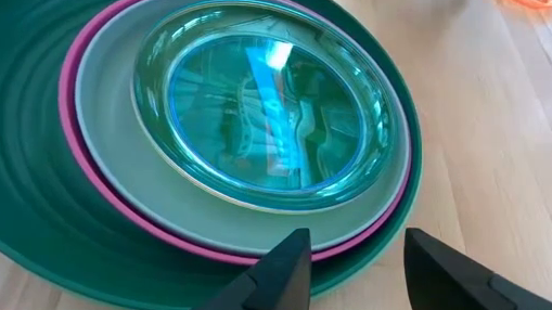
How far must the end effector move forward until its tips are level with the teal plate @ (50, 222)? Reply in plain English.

Measured along the approach axis, the fingertips are short of the teal plate @ (50, 222) by 0.039 metres.

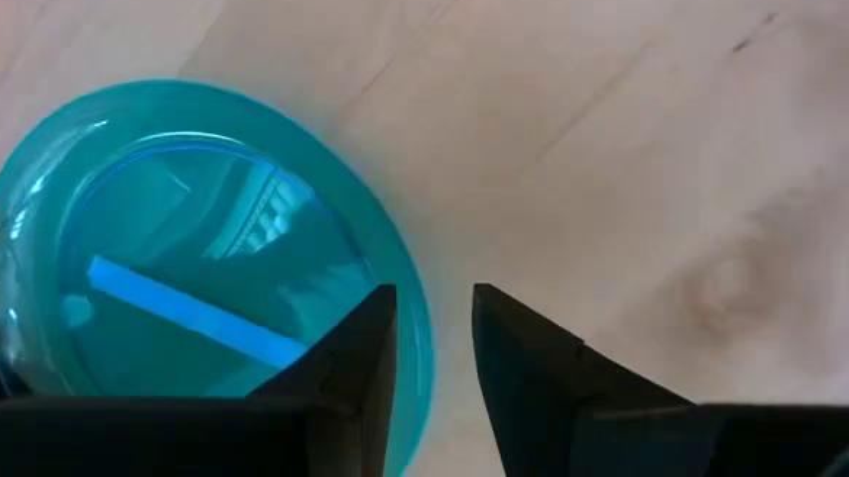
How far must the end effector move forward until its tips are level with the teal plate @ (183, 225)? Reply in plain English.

Measured along the approach axis, the fingertips are short of the teal plate @ (183, 225) by 0.039 metres.

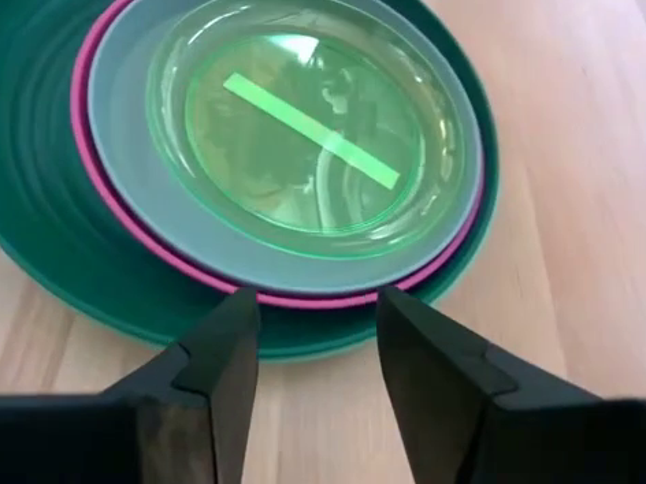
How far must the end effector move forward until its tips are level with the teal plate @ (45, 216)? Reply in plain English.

Measured along the approach axis, the fingertips are short of the teal plate @ (45, 216) by 0.072 metres.

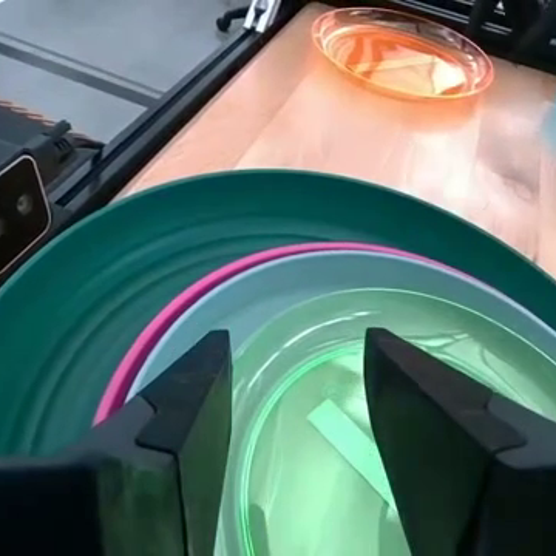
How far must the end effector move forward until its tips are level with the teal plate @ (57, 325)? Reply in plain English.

Measured along the approach axis, the fingertips are short of the teal plate @ (57, 325) by 0.068 metres.

